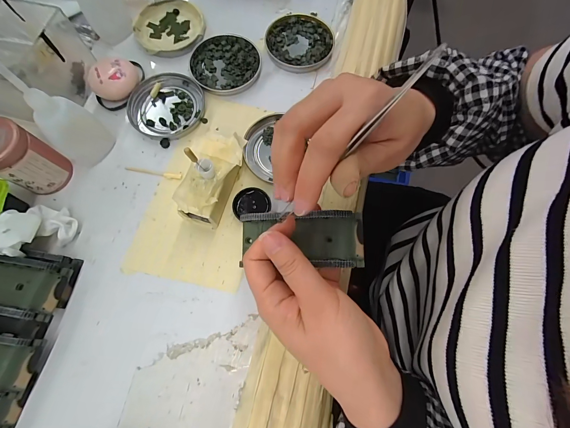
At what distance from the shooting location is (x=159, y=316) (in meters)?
0.25

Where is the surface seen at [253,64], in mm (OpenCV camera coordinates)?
(-34, -166, 320)

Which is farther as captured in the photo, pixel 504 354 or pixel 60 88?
pixel 60 88

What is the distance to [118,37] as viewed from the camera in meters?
0.33

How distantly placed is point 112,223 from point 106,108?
0.13 meters

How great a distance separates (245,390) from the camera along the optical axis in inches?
9.22

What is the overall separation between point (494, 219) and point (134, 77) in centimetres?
35.6

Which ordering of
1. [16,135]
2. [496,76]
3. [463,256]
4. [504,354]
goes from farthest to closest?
[496,76] → [16,135] → [463,256] → [504,354]

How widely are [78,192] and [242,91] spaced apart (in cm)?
19.8

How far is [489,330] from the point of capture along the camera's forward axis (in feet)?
0.55

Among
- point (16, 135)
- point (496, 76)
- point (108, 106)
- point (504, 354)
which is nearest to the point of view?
point (504, 354)

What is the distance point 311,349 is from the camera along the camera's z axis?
6.76 inches

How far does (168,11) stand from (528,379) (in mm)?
472

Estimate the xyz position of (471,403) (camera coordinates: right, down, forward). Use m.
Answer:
(0.104, 0.105, 0.160)

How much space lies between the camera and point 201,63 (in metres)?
0.33

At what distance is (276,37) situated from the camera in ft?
1.11

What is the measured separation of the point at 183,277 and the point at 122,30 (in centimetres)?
29.2

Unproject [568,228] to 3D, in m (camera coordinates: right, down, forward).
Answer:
(0.156, 0.008, 0.159)

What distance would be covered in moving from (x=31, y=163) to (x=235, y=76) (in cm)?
21.1

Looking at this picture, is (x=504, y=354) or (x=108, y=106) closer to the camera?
(x=504, y=354)

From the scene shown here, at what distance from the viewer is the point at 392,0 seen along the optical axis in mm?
367

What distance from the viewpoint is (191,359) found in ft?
0.79

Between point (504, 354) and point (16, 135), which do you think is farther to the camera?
point (16, 135)
